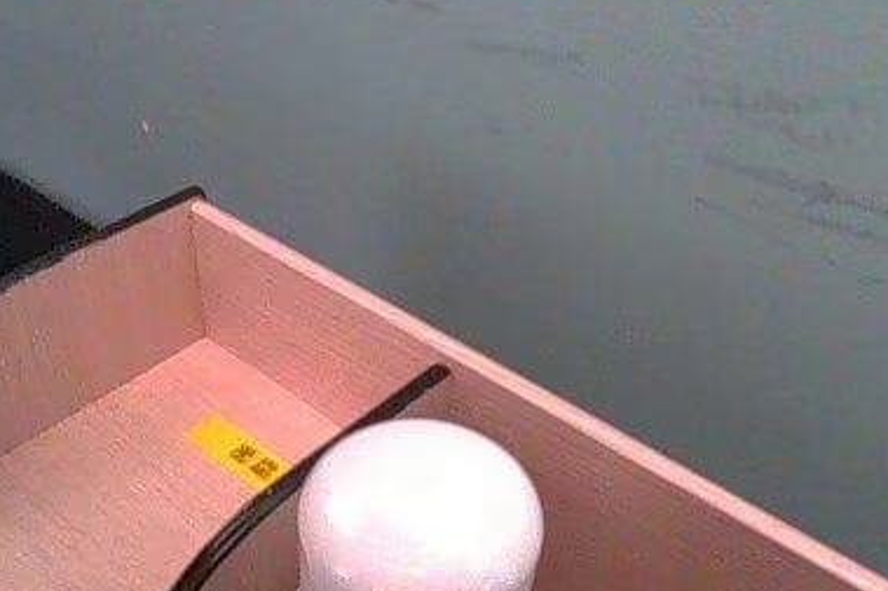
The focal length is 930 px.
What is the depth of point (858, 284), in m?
0.258
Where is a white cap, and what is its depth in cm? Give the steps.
Position in the image: (420, 519)
Opposite edges: (303, 558), (535, 558)
Apparent size = 535 - 303 = 232 px
Physical size ≈ 3.2 cm
Distance = focal length × physical size / apparent size = 930 × 3.2 / 232 = 12.8 cm
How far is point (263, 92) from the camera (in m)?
0.386
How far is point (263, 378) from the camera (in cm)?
31.3
